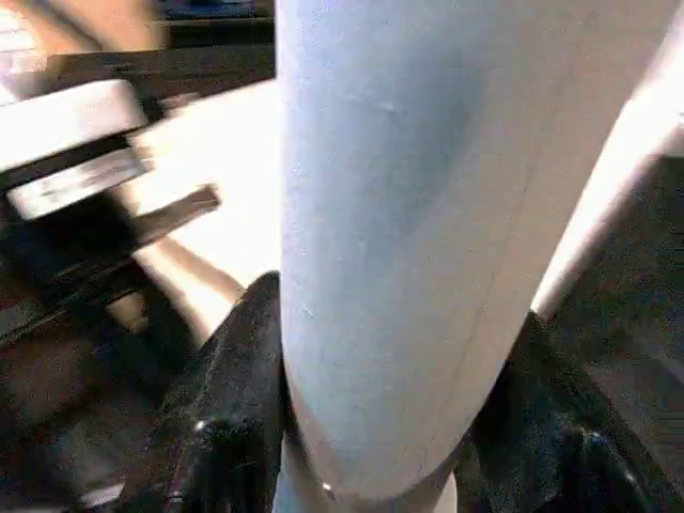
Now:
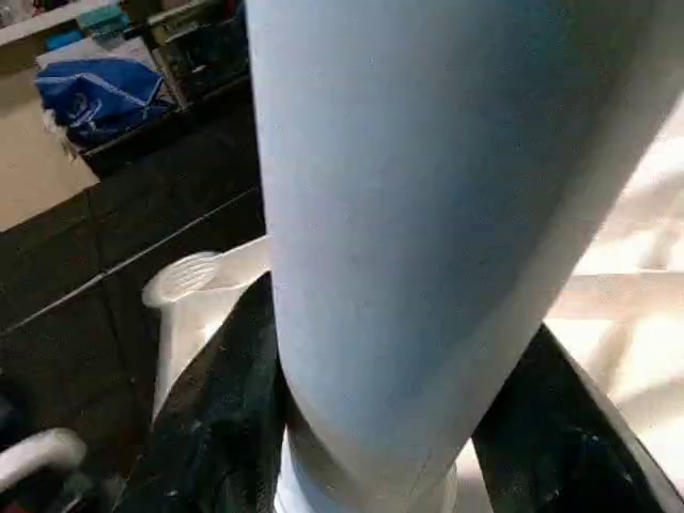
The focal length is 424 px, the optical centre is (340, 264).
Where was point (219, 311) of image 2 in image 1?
[259, 183]
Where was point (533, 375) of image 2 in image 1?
on the gripper
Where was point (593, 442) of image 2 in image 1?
on the gripper
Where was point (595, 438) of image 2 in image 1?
on the gripper
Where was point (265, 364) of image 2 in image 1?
on the gripper
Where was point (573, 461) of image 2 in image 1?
on the gripper
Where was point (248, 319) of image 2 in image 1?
on the gripper
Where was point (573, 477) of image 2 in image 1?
on the gripper
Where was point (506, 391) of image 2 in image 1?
on the gripper
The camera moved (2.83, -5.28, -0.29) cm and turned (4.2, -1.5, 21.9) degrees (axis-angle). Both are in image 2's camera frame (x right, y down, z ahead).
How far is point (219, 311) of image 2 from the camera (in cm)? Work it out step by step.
Same point in image 1: (259, 183)
Lens distortion: small
Without the rotation = (259, 183) rotated by (-4.2, 1.5, -21.9) degrees = (253, 248)
Shift in y = 248 - 311 = -63 px
Pixels from centre = 248 - 264 = -16 px
Depth = (focal length · move down - pixels from centre · move ahead) / shift = (424 · (-5.28) - (-16) · (-0.29)) / (-63) = (-2238.72 - 4.64) / (-63) = -2243.36 / (-63) = 35.6 cm
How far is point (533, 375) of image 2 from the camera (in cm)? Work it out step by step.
Same point in image 1: it moves with the camera, so can't triangulate
Depth ≈ 7.2 cm
